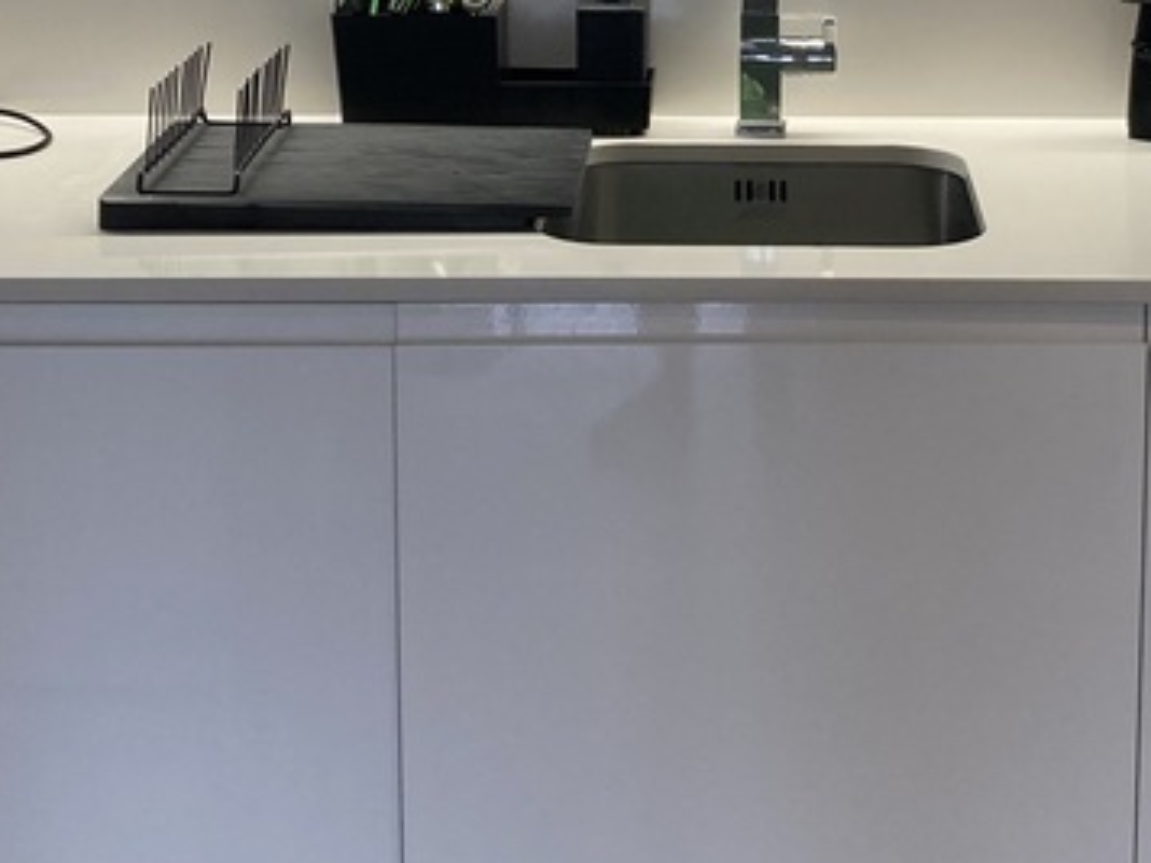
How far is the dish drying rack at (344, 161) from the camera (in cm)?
235.9
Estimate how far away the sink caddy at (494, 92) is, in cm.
261.8
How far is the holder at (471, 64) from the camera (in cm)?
261.8
